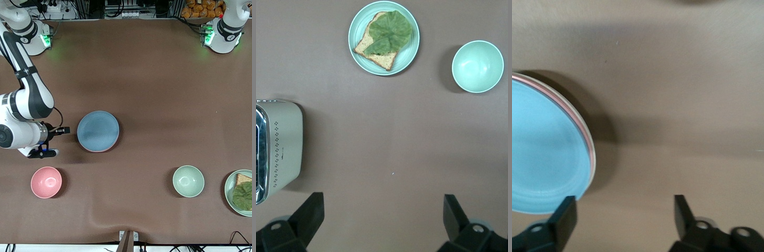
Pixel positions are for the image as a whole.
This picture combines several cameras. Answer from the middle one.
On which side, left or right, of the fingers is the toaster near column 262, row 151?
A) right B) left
B) left
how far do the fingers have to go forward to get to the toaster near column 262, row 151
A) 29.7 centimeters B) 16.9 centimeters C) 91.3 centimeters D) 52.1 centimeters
A) 29.7 centimeters
